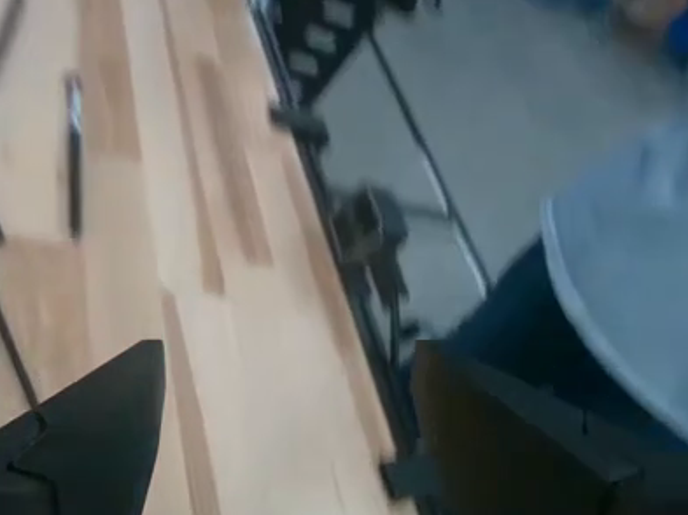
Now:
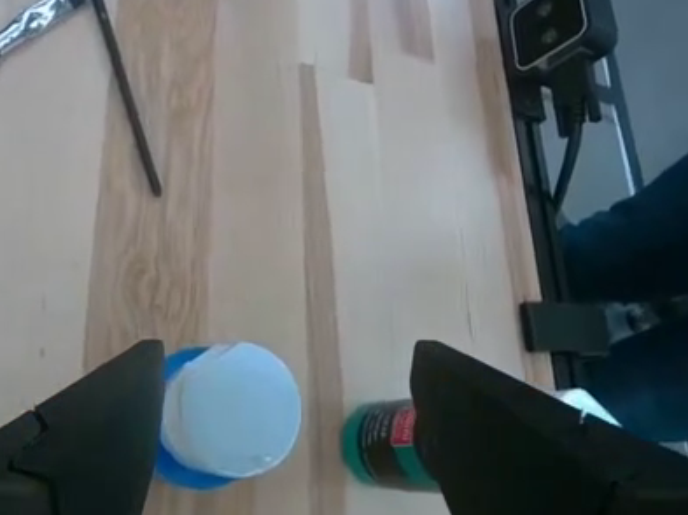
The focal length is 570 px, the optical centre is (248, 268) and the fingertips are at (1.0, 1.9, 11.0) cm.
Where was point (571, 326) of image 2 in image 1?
[426, 471]
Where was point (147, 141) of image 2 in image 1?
[35, 390]
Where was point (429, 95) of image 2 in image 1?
[274, 292]
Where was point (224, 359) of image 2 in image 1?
out of view
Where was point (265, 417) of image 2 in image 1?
out of view
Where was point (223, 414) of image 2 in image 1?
out of view
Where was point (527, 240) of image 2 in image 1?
[376, 403]
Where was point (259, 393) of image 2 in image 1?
out of view
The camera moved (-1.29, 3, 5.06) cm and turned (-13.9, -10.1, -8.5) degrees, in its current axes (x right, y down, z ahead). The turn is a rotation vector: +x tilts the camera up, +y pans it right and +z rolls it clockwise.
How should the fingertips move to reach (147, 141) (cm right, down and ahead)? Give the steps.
Same point in image 1: (35, 390)
Lens distortion: small
With the camera's turn undone = (35, 390) rotated by (13.9, 10.1, 8.5) degrees = (141, 224)
Parallax in y = 224 - 141 = 83 px
Pixels from centre = 224 - 268 = -44 px
Depth = (focal length * move down - pixels from centre * move ahead) / parallax = (570 * 3 - (-44) * 5.06) / 83 = (1710 - (-222.64)) / 83 = 1932.64 / 83 = 23.3 cm
Right of the camera = (x - centre x) * depth / focal length = (147 - 248) * 23.3 / 570 = -4.1 cm
Down from the camera = (y - centre y) * depth / focal length = (141 - 268) * 23.3 / 570 = -5.2 cm
From the fingertips = (right, down, depth) - fingertips = (-4.1, -5.2, 23.3) - (1.0, 1.9, 11.0) = (-5.1, -7.1, 12.3) cm
Between the fingers? no
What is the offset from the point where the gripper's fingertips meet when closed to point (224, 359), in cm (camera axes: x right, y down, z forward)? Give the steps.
Same point in image 1: out of view, so can't triangulate
Estimated depth: about 12.3 cm
Right of the camera = (x - centre x) * depth / focal length = (224 - 248) * 12.3 / 570 = -0.5 cm
Down from the camera = (y - centre y) * depth / focal length = (359 - 268) * 12.3 / 570 = 2.0 cm
From the fingertips = (right, down, depth) - fingertips = (-0.5, 2.0, 12.3) - (1.0, 1.9, 11.0) = (-1.5, 0.1, 1.3) cm
Between the fingers? maybe
